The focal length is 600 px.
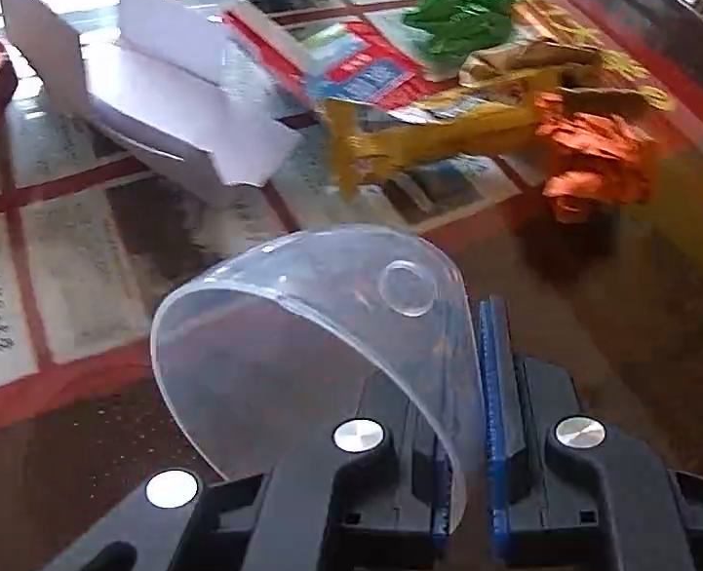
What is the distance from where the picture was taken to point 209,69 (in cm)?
24.2

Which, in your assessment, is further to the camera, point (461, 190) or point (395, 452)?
point (461, 190)

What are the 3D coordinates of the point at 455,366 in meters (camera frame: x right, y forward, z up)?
(0.018, 0.102, -0.014)

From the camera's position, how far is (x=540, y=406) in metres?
0.090

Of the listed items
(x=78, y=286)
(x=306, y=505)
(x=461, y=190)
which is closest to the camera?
(x=306, y=505)

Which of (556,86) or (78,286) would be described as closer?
(78,286)

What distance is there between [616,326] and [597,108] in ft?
0.393

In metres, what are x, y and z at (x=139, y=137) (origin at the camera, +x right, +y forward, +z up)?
(-0.074, 0.192, 0.047)

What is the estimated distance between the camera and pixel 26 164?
0.744 ft

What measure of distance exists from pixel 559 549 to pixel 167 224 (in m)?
0.188

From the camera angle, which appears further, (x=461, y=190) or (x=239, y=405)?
(x=461, y=190)

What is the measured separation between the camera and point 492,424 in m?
0.088

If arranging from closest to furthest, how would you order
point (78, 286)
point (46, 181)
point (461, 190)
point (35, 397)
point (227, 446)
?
point (227, 446), point (35, 397), point (78, 286), point (46, 181), point (461, 190)

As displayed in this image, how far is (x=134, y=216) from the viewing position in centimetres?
22.1

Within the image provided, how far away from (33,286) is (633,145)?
244 mm

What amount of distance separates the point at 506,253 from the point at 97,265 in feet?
0.522

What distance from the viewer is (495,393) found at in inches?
3.73

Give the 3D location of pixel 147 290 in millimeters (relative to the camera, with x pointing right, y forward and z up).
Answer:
(-72, 204, -4)

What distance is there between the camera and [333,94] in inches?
10.54

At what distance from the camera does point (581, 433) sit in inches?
3.13

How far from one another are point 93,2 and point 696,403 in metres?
0.369

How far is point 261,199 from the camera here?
23.6cm

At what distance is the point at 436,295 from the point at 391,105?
171 millimetres
